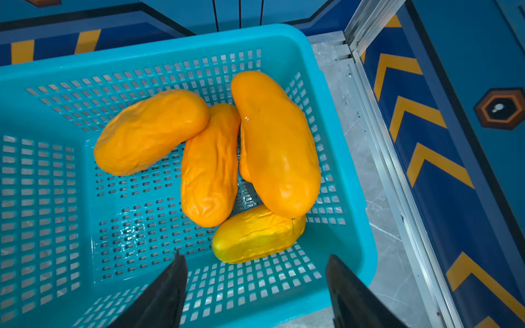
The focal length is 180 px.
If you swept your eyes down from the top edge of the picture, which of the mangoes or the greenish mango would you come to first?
the mangoes
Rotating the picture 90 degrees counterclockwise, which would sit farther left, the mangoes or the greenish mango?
the mangoes
